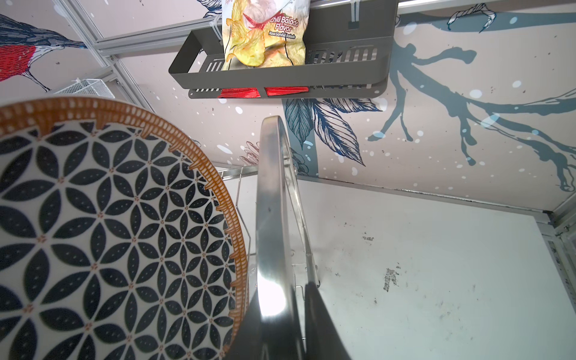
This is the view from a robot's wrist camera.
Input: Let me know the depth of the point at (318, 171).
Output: 66.8cm.
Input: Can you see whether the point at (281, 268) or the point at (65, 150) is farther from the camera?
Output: The point at (65, 150).
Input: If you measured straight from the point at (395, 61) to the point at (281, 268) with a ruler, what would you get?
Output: 45.8cm.
